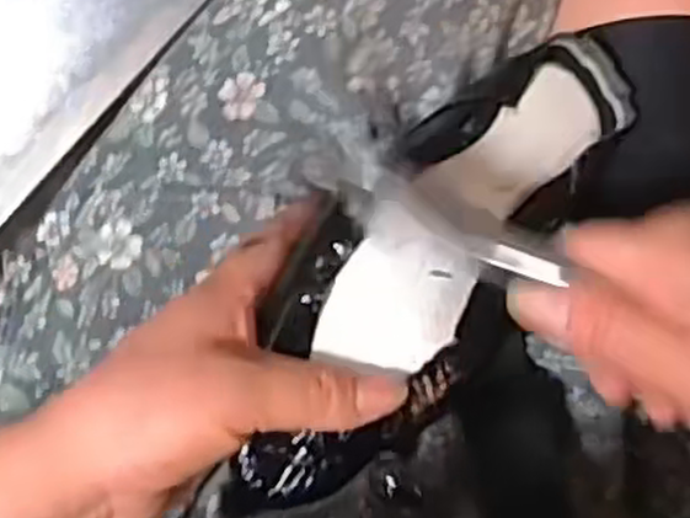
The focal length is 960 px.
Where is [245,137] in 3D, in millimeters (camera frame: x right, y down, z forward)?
(-44, -54, 425)

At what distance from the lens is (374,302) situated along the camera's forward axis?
1.190ft

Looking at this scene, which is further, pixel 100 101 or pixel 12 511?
pixel 100 101

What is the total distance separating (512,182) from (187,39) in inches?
6.58

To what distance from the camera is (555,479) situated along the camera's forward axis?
36.5cm

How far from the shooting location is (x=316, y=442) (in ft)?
1.131

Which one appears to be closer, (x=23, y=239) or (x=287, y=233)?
(x=287, y=233)

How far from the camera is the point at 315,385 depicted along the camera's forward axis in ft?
1.095

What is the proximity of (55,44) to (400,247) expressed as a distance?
217mm

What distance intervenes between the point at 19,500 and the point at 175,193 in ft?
0.515

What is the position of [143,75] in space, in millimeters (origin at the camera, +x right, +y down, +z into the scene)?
(-97, -88, 464)

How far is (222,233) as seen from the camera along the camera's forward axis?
427 mm

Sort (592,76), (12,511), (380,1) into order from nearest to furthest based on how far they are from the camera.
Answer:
(12,511) → (380,1) → (592,76)

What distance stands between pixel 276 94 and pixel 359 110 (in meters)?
0.038

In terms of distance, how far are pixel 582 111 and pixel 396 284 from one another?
15.4 cm

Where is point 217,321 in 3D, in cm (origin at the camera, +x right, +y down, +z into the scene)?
(-4.5, 2.2, 34.5)

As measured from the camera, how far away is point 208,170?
422mm

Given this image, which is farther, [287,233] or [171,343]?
[287,233]

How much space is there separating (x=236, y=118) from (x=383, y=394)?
14.9cm

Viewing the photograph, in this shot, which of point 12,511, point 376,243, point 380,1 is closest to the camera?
point 12,511

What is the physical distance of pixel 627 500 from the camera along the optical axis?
37.6cm

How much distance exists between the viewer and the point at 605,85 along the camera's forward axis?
1.508 feet

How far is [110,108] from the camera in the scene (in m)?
0.468
